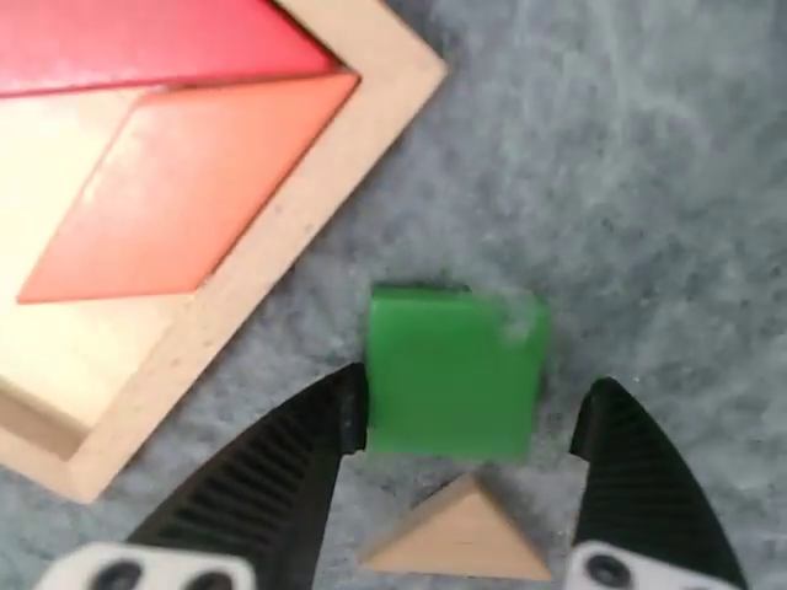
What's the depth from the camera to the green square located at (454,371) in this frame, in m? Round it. 0.11
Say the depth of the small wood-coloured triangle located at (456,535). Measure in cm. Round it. 13
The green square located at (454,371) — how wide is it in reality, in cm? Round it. 4
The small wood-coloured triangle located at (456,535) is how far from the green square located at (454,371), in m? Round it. 0.04
